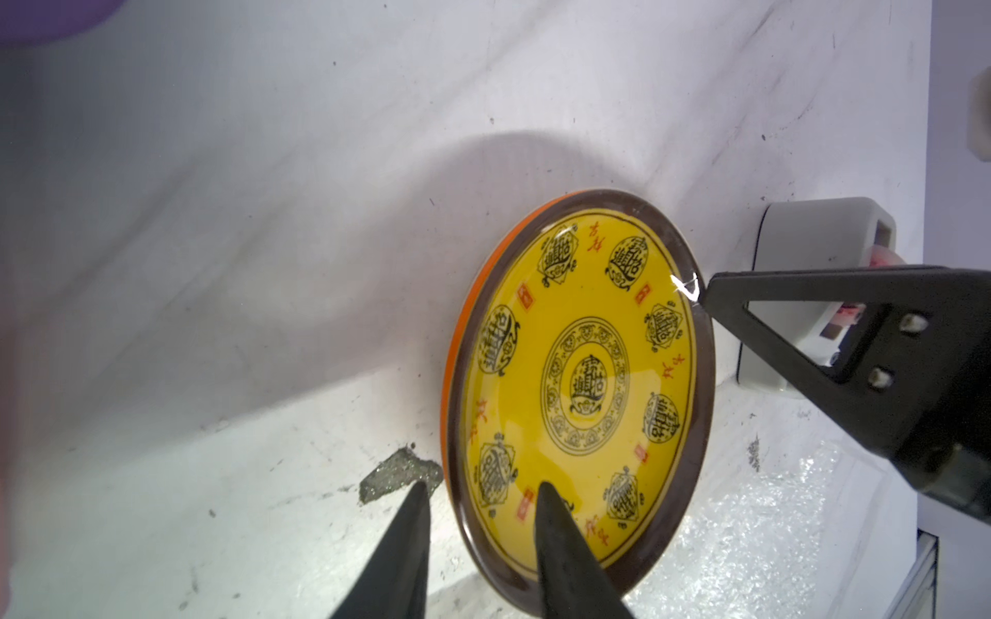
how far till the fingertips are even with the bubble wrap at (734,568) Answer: 0.075 m.
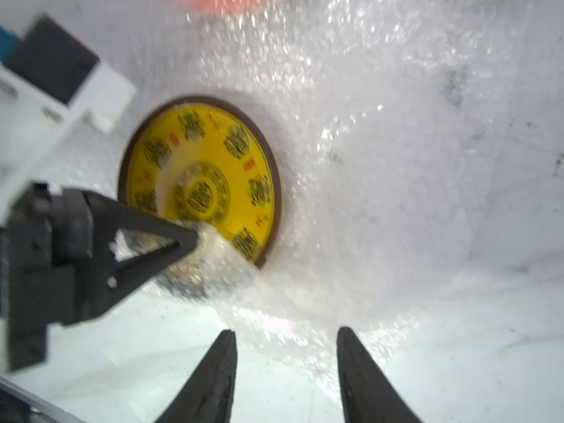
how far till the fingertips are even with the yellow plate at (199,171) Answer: 0.136 m.
